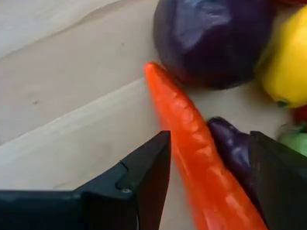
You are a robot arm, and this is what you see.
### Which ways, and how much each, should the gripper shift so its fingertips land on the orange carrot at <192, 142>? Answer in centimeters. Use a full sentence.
Using the gripper's own axes, the move from the fingertips to the orange carrot at <192, 142> is 0.3 cm left, 1.6 cm down and 2.6 cm forward.

